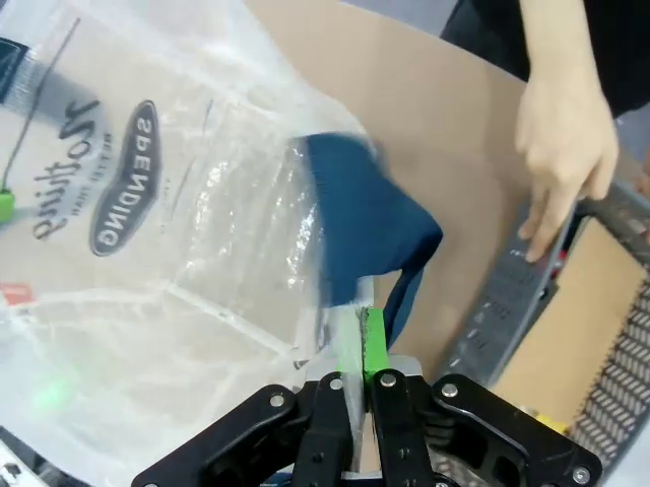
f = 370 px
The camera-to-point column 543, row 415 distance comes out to 36 cm.
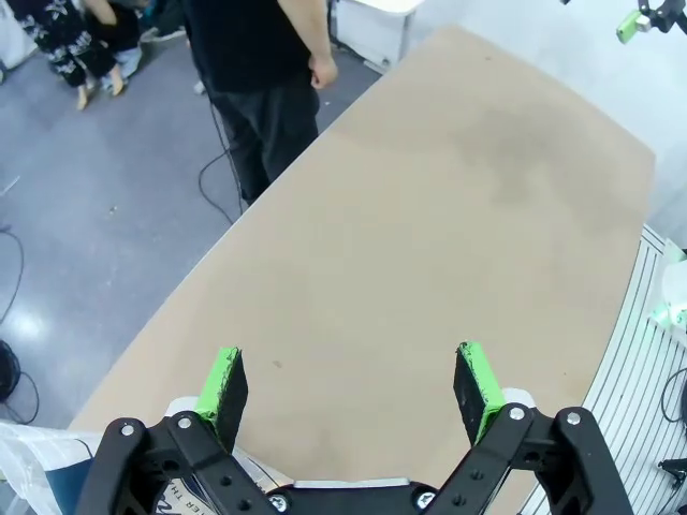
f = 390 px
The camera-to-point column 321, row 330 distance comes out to 53 cm.
